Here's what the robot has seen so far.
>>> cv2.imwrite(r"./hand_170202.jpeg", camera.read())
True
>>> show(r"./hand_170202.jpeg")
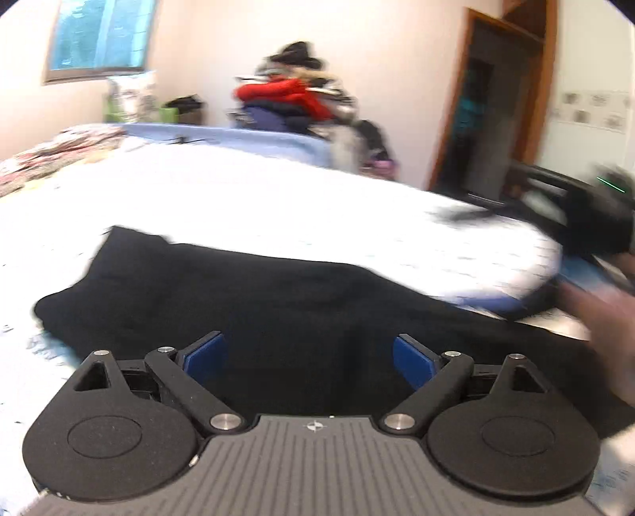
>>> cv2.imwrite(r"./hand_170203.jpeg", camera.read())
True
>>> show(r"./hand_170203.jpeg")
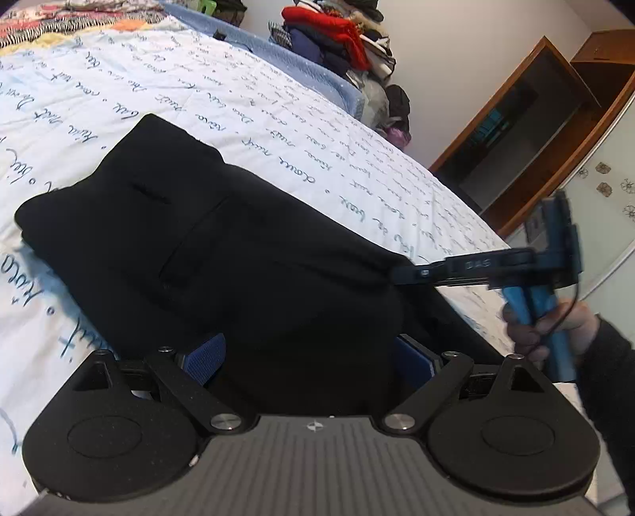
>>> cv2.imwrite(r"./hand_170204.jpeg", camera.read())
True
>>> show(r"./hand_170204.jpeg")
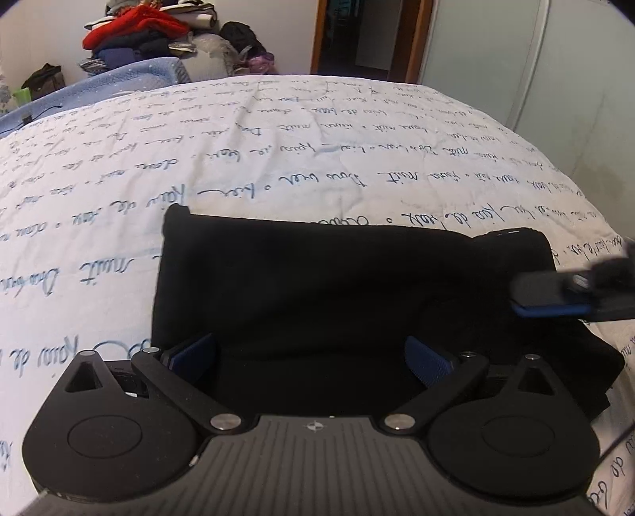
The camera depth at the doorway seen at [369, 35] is 117.0 inches.
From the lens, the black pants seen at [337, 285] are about 6.2 inches away.
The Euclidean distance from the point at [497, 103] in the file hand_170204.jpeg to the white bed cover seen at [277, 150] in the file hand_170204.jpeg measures 37.7 inches.
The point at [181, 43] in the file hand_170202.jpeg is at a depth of 83.9 inches.
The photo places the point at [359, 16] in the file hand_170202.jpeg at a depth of 72.5 inches.
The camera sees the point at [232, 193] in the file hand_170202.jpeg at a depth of 19.2 inches.
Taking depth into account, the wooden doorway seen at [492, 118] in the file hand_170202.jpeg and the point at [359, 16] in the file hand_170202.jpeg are 95.6 inches apart.
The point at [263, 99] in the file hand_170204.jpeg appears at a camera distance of 16.1 inches.
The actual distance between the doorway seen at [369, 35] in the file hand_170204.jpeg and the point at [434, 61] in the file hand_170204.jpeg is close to 110.2 inches.
